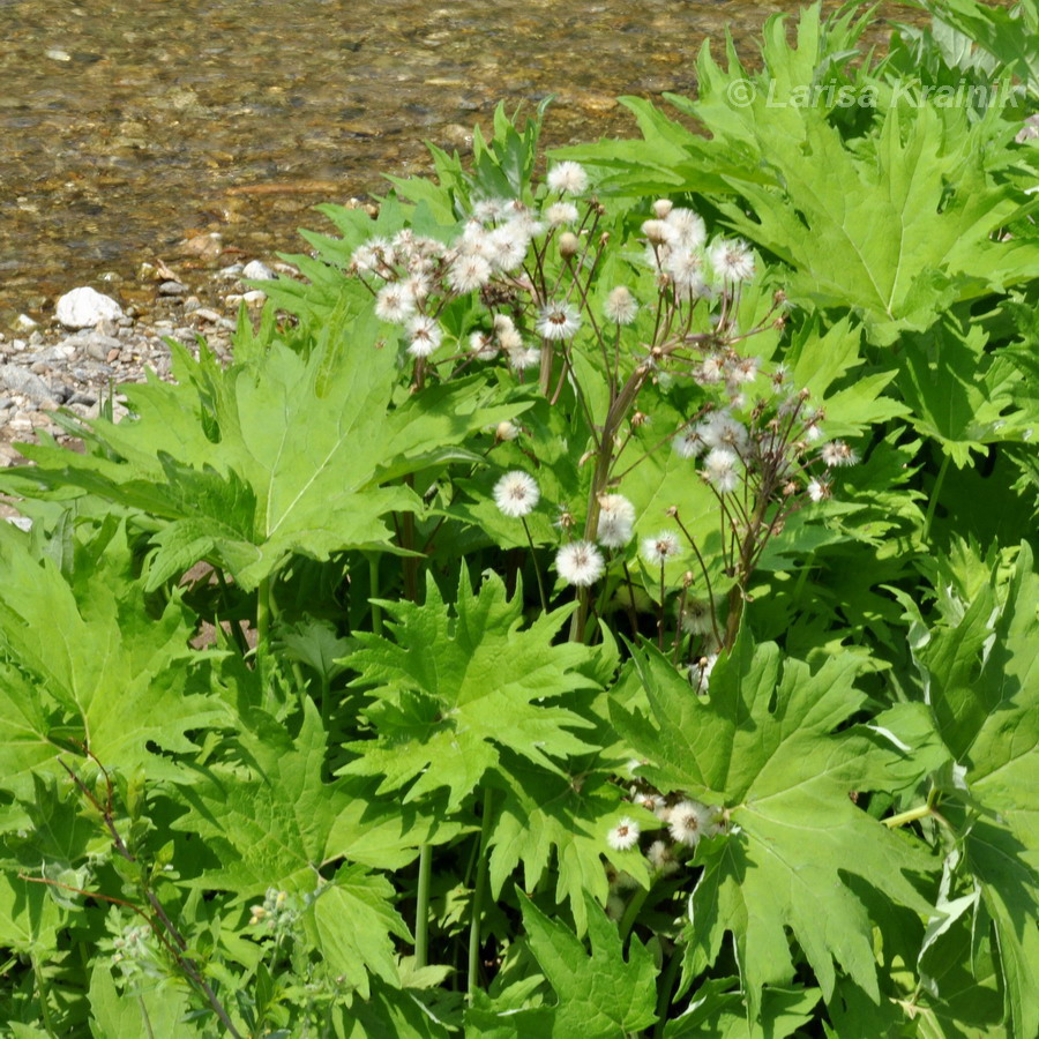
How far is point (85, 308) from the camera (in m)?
5.172
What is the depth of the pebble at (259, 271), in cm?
549.6
